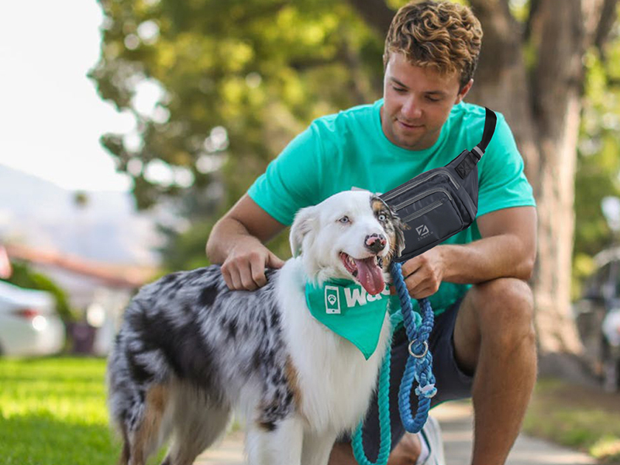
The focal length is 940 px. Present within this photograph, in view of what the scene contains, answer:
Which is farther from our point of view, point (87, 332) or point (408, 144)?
point (87, 332)

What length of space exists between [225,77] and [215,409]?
74.4 feet

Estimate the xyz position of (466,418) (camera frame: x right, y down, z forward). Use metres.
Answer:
(1.56, 1.86, 9.40)

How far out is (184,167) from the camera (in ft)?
96.9

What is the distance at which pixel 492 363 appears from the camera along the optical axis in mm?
4405

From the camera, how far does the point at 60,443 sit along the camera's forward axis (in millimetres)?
6040

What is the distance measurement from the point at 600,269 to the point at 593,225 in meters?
25.5

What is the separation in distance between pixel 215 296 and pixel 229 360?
325mm

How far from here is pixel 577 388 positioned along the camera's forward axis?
482 inches

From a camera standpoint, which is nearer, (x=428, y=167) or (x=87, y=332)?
(x=428, y=167)

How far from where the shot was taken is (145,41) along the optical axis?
26074 millimetres

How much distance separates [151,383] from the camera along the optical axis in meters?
4.53

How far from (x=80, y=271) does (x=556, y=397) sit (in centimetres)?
6248

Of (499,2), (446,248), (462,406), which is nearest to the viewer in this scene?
(446,248)

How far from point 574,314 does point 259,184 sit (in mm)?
14309

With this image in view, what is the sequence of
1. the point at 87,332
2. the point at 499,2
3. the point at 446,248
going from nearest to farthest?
1. the point at 446,248
2. the point at 499,2
3. the point at 87,332

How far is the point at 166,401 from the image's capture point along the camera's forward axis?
457 cm

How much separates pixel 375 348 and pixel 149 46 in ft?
76.9

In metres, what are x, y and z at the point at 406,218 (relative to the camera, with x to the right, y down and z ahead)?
(0.42, -0.06, 4.11)

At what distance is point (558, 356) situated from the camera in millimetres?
13683

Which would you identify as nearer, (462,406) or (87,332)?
(462,406)

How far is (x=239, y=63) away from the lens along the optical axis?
2565 cm

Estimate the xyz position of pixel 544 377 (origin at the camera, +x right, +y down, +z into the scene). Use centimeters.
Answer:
(339, 210, 1366)
